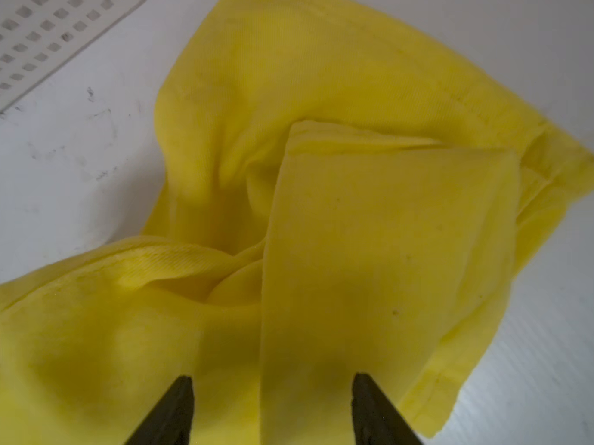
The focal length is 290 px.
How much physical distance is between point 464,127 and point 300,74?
8.6 cm

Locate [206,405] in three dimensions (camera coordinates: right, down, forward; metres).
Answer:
(-0.035, 0.067, 0.108)

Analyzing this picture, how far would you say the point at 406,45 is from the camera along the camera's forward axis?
159mm

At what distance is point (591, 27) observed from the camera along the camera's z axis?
0.504ft

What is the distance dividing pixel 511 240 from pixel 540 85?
7.4 centimetres

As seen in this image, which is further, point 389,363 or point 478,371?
point 478,371

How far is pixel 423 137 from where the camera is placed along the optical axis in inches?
6.02

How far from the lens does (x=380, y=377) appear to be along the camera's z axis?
109 mm

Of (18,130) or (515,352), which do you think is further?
(18,130)

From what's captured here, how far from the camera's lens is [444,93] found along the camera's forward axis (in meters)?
0.155

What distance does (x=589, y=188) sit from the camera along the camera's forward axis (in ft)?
0.476

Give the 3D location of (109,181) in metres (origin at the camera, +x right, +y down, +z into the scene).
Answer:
(-0.123, -0.025, 0.178)

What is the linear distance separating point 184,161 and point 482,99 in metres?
0.155

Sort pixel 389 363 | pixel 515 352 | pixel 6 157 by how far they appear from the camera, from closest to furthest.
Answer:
pixel 389 363 < pixel 515 352 < pixel 6 157

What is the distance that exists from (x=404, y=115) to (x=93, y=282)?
16.5 centimetres

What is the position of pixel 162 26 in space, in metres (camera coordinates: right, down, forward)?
(-0.088, -0.118, 0.182)

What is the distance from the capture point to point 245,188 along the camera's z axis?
0.159 metres

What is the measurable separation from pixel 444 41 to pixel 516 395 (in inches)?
6.45

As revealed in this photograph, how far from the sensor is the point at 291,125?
15.4 centimetres

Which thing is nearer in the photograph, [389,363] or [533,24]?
[389,363]

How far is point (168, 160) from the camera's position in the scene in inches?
6.35

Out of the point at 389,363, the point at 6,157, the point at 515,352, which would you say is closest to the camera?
the point at 389,363

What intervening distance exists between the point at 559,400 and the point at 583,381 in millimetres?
12
